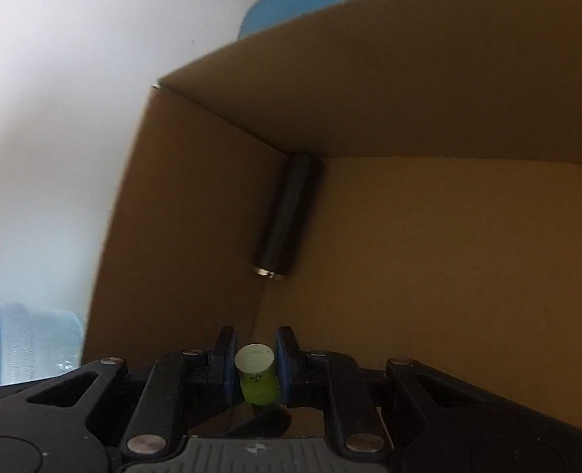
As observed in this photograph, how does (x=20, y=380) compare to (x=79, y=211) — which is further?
(x=79, y=211)

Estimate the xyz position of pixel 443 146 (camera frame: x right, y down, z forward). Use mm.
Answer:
(66, -39, 149)

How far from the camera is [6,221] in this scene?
0.566 m

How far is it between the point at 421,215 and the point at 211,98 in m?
0.110

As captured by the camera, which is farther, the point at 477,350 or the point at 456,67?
the point at 477,350

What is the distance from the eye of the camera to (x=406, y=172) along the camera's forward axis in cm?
17.9

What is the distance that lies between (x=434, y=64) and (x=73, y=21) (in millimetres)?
804

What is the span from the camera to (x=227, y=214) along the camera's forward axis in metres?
0.205

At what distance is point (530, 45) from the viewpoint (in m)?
0.070

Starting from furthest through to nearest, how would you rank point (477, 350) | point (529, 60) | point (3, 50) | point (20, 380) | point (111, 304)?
point (3, 50), point (20, 380), point (111, 304), point (477, 350), point (529, 60)

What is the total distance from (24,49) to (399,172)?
751 millimetres

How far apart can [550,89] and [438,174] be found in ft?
0.280

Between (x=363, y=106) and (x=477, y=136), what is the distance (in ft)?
0.153

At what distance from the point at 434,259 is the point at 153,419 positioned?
0.450 feet

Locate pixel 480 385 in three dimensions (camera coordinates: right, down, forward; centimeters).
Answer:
(8.0, 6.0, 13.2)

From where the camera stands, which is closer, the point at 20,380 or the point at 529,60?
the point at 529,60

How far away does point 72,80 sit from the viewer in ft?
2.044

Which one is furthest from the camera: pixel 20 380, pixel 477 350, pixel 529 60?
pixel 20 380

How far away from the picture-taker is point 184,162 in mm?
182

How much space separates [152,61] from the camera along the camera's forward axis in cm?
74.7

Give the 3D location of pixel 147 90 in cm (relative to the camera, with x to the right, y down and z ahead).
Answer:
(-31.4, -33.0, 75.1)

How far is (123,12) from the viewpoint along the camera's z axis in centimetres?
66.8

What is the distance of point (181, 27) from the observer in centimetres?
78.1
